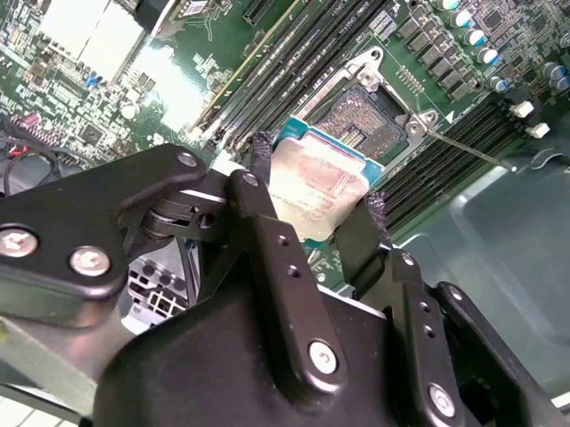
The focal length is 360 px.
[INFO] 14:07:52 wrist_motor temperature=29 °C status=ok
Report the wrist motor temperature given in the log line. The wrist motor temperature is 29 °C.
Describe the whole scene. A robotic gripper holds a processor chip with a metal top near an open socket on a computer motherboard. Long memory slots lie on both sides of the socket, with many small electronic components around them. A smooth grey surface fills the right side of the view.
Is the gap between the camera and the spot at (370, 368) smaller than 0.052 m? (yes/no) no
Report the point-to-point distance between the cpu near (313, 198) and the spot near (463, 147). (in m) 0.146 m
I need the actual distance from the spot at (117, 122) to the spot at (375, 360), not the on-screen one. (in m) 0.222 m
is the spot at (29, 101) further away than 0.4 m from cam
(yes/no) no
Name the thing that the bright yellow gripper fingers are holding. A processor chip; the gripper is black.
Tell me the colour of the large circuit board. The large circuit board is green.
